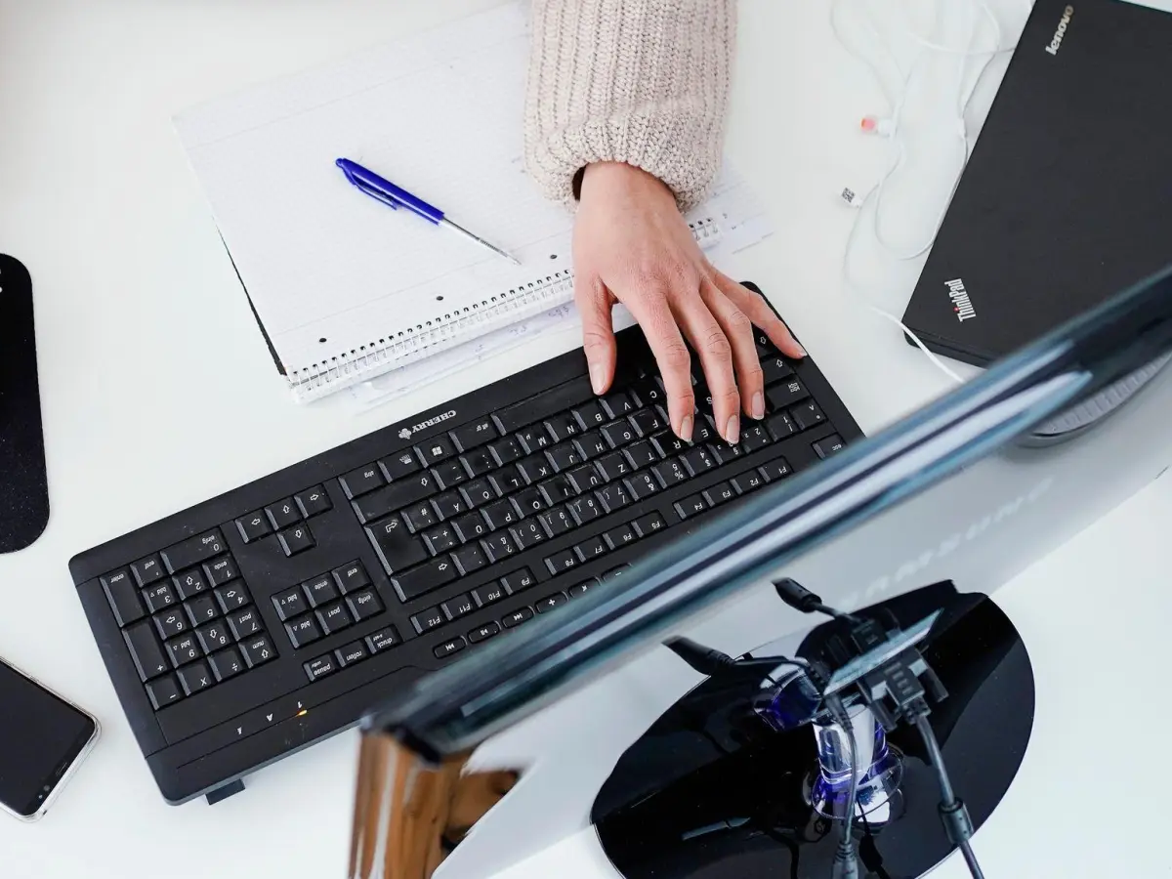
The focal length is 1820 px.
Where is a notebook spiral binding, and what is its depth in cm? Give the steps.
Pixel: (432, 335)
Edge pixels: (294, 388), (572, 285)
Span in pixels = sqrt((572 - 294)**2 + (388 - 285)**2) = 296 px
Actual span ~ 19.3 cm
Depth = focal length * actual span / span in pixels = 1820 * 19.3 / 296 = 118.7 cm
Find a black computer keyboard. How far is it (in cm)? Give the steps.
Pixel: (414, 553)
Edge pixels: (114, 678), (820, 377)
Span in pixels = sqrt((820 - 114)**2 + (678 - 377)**2) = 767 px
Actual span ~ 46.5 cm
Depth = focal length * actual span / span in pixels = 1820 * 46.5 / 767 = 110.3 cm
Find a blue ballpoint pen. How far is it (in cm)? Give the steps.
Pixel: (403, 200)
Edge pixels: (336, 163), (520, 262)
Span in pixels = sqrt((520 - 336)**2 + (262 - 163)**2) = 209 px
Actual span ~ 13.9 cm
Depth = focal length * actual span / span in pixels = 1820 * 13.9 / 209 = 121.0 cm
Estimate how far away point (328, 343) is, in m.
1.180
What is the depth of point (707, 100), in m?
1.244
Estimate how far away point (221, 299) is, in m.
1.214
